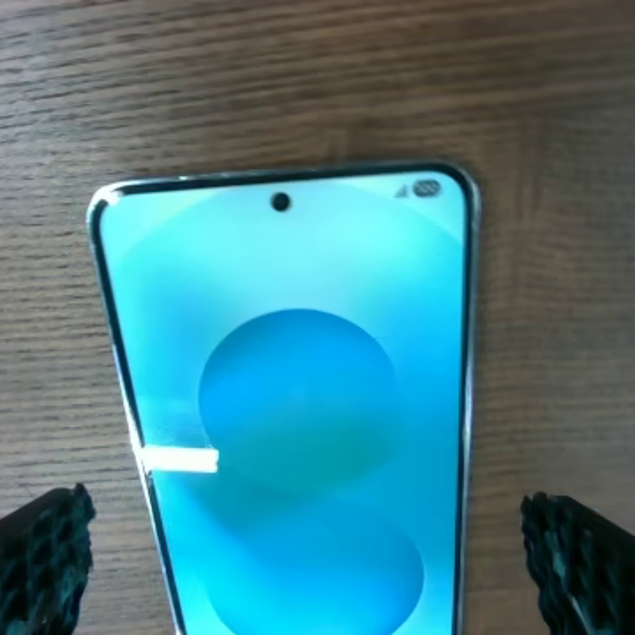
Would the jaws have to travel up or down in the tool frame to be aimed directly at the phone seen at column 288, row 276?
The gripper should go up.
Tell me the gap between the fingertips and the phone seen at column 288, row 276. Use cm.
Estimated at 4.5 centimetres.
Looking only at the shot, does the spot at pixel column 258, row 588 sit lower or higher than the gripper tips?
In the shot, the spot at pixel column 258, row 588 appears lower than the gripper tips.
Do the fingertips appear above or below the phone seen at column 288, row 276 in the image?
The fingertips appear below the phone seen at column 288, row 276 in the image.
